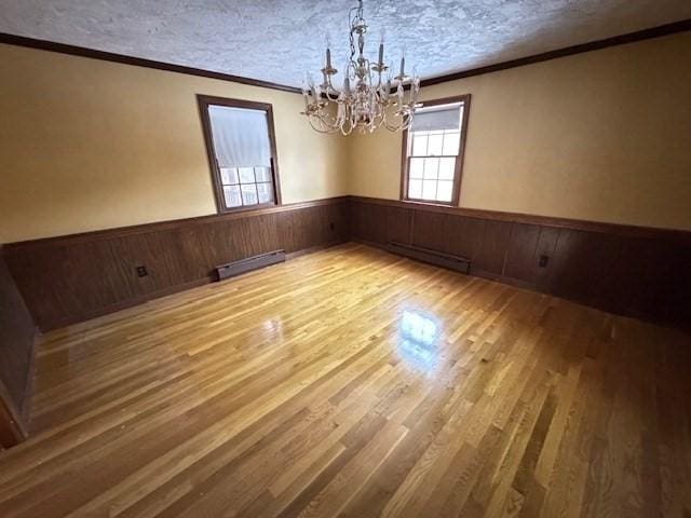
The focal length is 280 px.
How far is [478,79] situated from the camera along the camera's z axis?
124 inches

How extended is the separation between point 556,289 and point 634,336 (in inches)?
29.5

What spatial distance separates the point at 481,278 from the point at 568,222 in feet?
3.56

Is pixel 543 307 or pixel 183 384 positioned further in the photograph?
pixel 543 307

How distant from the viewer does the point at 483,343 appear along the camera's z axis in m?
2.30

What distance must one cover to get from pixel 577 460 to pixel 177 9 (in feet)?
11.5

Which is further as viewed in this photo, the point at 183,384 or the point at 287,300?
the point at 287,300

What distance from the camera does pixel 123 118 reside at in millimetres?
2709

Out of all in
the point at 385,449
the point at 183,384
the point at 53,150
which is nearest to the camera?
the point at 385,449

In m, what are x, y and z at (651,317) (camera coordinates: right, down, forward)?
(2.78, 0.53, 2.55)

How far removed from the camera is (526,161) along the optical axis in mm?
3018

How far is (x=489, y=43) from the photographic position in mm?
2461

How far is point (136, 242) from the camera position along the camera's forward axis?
2.99 metres

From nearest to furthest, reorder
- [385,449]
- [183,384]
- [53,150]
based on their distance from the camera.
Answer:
[385,449]
[183,384]
[53,150]

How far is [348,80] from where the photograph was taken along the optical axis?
1.88m

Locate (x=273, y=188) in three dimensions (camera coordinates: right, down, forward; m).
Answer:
(-1.04, -1.02, 4.05)

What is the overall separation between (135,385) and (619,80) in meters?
4.52

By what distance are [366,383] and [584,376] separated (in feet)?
4.98

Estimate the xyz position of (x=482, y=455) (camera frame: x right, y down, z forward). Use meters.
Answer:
(0.71, 1.02, 1.45)

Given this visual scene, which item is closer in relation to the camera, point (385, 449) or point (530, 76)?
point (385, 449)

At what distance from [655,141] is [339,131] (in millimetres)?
3691

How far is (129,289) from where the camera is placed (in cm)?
301

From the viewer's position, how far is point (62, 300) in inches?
104
